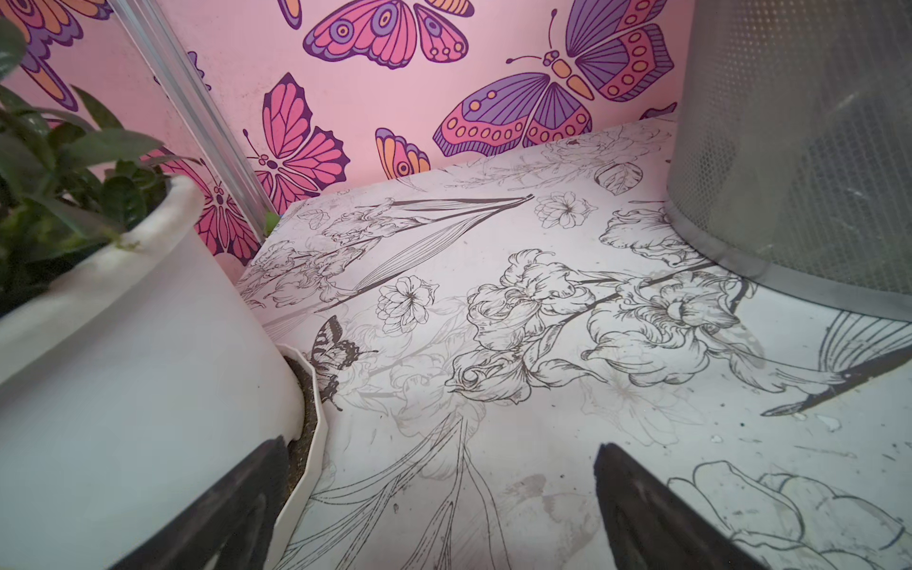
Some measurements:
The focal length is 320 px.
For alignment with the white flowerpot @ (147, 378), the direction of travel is left.
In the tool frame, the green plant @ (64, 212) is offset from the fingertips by 0.101m to the left, 0.064m up and 0.022m forward.
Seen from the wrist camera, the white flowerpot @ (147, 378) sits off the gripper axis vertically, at 0.006m up.
